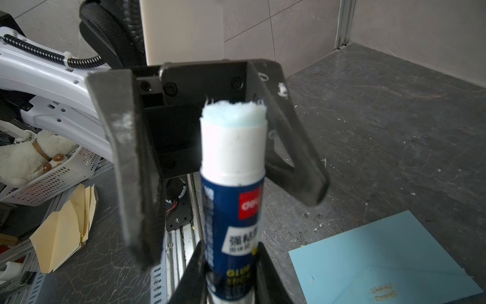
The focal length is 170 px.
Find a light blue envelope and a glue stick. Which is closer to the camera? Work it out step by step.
Light blue envelope: pixel (385, 263), depth ~ 26.9 cm
Glue stick: pixel (233, 125), depth ~ 5.0 cm
Compare the depths: 5.0 < 26.9
Answer: glue stick
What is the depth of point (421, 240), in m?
0.271
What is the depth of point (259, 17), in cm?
56.3
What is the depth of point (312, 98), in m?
0.535
